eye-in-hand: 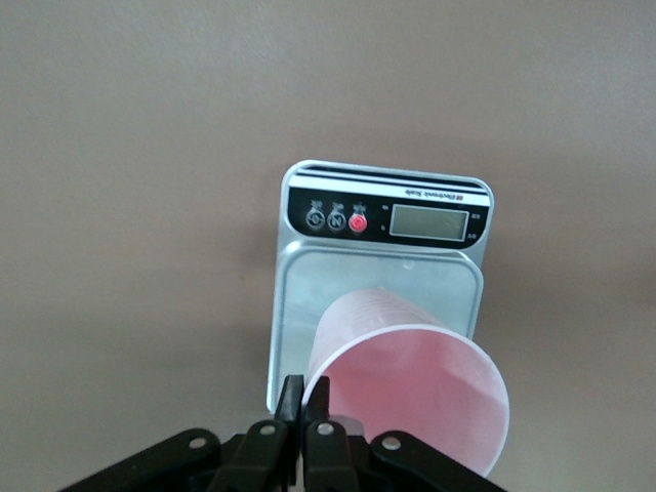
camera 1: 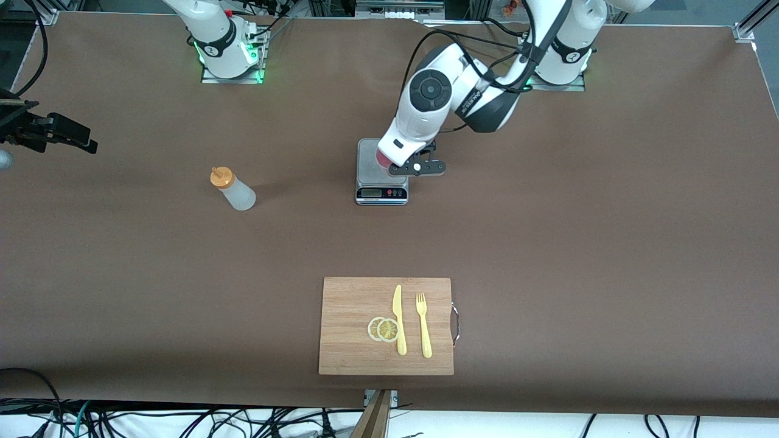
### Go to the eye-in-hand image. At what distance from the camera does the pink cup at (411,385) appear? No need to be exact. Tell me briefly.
That's 21 centimetres.

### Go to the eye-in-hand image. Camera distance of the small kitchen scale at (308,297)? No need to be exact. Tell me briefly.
It's 27 centimetres away.

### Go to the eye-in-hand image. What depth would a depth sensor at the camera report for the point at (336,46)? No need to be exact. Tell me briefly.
About 26 centimetres from the camera.

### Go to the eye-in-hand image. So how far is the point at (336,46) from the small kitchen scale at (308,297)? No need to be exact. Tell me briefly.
Just about 17 centimetres.

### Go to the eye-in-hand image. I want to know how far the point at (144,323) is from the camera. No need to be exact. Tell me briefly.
Roughly 30 centimetres.

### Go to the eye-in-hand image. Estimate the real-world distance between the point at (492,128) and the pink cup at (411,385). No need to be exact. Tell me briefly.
About 19 centimetres apart.

